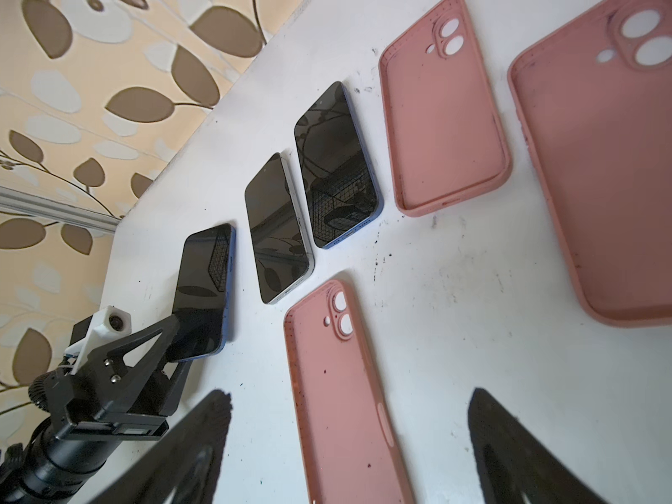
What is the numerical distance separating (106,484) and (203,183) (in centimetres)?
44.3

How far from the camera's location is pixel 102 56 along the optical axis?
0.454m

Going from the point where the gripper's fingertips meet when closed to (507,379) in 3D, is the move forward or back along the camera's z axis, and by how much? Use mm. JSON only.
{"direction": "forward", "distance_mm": 46}

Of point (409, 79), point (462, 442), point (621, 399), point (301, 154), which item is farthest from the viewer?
point (301, 154)

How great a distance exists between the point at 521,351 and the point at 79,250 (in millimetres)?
994

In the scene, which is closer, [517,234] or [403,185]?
[517,234]

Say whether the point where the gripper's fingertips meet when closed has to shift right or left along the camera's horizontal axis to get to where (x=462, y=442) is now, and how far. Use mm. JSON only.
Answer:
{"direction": "right", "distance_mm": 64}

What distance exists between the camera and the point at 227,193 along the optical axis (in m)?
0.396

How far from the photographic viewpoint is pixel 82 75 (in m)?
0.476

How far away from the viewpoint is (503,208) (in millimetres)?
159

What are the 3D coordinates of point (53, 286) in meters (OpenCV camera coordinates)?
(-0.679, 0.076, 0.710)

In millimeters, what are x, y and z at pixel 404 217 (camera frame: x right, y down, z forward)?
(50, -23, 201)

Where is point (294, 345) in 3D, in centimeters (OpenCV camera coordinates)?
(-3.5, 7.5, 24.5)

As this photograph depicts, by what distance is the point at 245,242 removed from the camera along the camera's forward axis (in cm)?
33.6

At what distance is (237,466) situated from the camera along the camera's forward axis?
0.261 m

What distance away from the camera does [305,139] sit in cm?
28.7

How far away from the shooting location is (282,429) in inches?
9.29

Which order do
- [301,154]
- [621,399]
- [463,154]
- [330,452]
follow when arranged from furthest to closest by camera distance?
[301,154] > [330,452] > [463,154] > [621,399]

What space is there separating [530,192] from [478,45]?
0.106m

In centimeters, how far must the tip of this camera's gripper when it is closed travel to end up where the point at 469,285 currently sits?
10.6

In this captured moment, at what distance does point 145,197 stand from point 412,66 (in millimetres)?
677

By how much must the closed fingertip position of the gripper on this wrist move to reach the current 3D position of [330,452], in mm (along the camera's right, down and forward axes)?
(-6, 83, 105)

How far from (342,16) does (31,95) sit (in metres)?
0.556

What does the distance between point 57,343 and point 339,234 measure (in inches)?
32.20

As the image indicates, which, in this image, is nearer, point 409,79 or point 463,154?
point 463,154

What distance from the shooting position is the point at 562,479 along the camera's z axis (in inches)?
2.34

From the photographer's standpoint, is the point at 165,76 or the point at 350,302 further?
the point at 165,76
